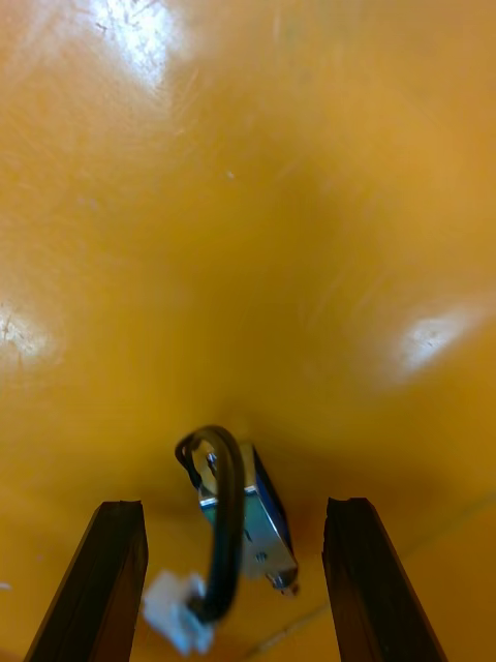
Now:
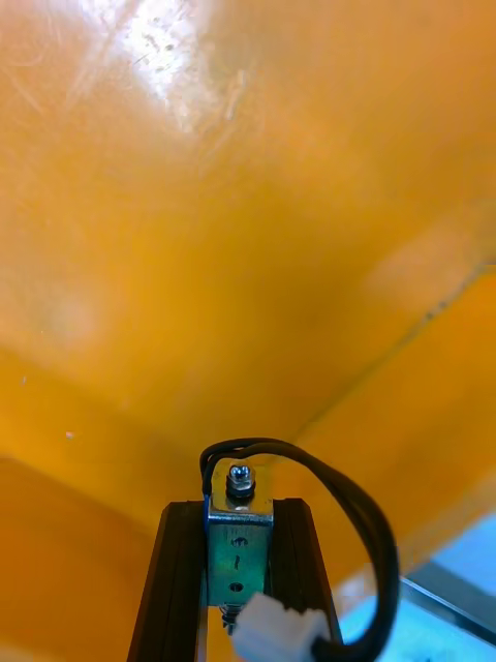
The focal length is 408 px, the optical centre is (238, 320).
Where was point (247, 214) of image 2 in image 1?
[318, 288]
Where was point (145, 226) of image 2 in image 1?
[143, 296]
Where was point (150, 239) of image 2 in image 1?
[150, 318]
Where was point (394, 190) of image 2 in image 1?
out of view
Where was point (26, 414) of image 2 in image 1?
out of view
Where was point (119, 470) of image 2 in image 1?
hidden
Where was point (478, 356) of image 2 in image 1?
out of view
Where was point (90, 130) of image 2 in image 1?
[54, 125]
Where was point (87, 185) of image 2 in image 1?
[44, 222]
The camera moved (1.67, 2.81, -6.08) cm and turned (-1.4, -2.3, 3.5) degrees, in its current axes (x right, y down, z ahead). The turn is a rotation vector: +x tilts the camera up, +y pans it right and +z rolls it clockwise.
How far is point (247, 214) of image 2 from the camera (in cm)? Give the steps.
Match in image 1: (318, 288)
Lens distortion: small
Corrected for the turn = (318, 288) rotated by (1.4, 2.3, -3.5) degrees = (333, 272)
Disparity in x = 333 - 247 = 86 px
Pixels from centre = 333 - 238 = 95 px
Depth = (focal length * move right - pixels from centre * move ahead) / disparity = (408 * 1.67 - 95 * (-6.08)) / 86 = (681.36 - (-577.6)) / 86 = 1258.96 / 86 = 14.6 cm
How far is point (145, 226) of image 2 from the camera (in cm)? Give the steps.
Match in image 1: (143, 296)
Lens distortion: small
Corrected for the turn = (143, 296) rotated by (1.4, 2.3, -3.5) degrees = (158, 292)
Disparity in y = 292 - 226 = 66 px
Pixels from centre = 292 - 320 = -28 px
Depth = (focal length * move down - pixels from centre * move ahead) / disparity = (408 * 2.81 - (-28) * (-6.08)) / 66 = (1146.48 - 170.24) / 66 = 976.24 / 66 = 14.8 cm
